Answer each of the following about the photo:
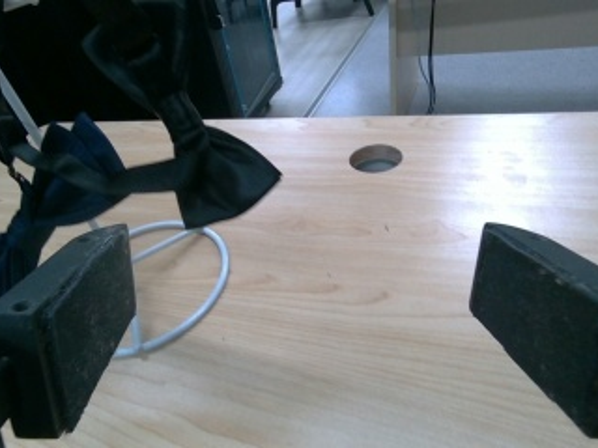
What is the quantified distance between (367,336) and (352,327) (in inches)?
0.43

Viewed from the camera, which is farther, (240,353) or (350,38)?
(350,38)

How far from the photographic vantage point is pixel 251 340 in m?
0.260

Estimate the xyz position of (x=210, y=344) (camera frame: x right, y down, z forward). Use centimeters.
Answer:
(-5.8, 7.9, 26.2)

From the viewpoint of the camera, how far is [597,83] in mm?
1687

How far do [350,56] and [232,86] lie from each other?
1093 mm

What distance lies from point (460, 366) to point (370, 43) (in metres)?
2.599

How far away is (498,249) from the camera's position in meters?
0.087

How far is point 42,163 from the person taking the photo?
161 millimetres

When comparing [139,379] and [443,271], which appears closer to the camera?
[139,379]

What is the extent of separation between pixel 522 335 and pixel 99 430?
23.8 centimetres

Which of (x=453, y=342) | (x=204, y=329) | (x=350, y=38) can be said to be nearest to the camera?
(x=453, y=342)

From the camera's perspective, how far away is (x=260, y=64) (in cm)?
192.3

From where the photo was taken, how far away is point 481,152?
374 millimetres

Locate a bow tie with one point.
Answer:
(202, 172)

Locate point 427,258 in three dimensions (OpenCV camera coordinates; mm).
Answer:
(88, 24, 290)

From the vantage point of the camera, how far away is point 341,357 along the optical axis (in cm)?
24.2

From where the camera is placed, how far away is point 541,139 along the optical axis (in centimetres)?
37.3
